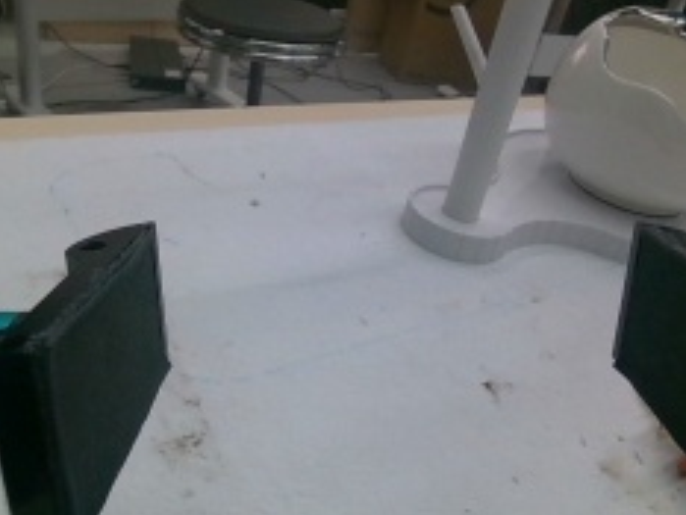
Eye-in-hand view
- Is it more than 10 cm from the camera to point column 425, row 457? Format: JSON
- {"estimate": true}
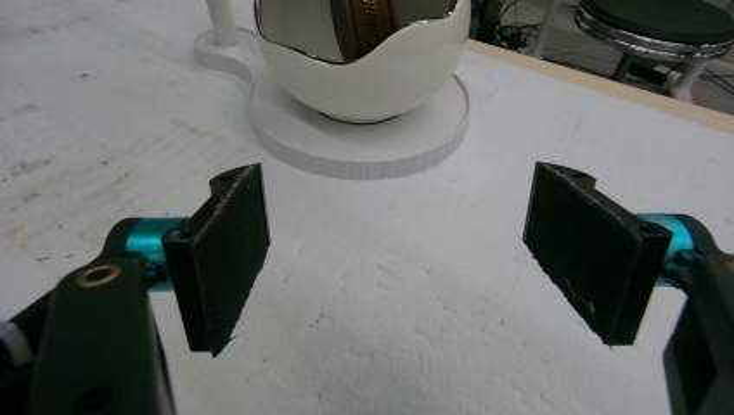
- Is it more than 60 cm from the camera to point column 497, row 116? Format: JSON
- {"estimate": false}
